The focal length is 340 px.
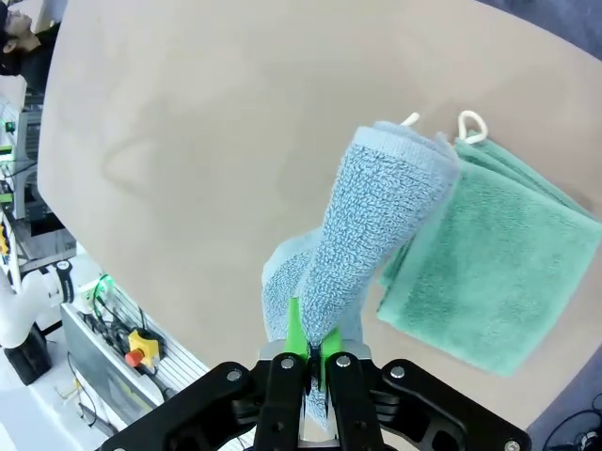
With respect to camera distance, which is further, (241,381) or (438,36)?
(438,36)

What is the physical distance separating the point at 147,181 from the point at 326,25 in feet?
1.16

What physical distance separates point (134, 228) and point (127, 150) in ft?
0.44

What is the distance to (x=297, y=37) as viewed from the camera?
33.3 centimetres

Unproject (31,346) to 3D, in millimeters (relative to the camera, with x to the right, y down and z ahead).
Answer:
(-2225, 954, 2052)

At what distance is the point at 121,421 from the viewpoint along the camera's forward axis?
3.282 ft

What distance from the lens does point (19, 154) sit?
4.091ft

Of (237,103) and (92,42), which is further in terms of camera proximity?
(92,42)

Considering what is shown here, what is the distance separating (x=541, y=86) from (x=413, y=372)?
28.5 centimetres

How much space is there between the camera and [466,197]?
0.902ft

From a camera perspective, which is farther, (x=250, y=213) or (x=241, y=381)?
(x=250, y=213)

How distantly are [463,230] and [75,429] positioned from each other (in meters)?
1.62

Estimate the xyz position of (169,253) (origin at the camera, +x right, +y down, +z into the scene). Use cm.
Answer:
(-20.6, 3.6, 50.3)

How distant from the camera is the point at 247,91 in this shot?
377 millimetres

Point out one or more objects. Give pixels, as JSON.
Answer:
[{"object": "blue towel", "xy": [362, 236]}]

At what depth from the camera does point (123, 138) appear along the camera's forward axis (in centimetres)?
51.2

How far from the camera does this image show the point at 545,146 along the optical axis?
0.804ft

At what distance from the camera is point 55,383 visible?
1.97 metres
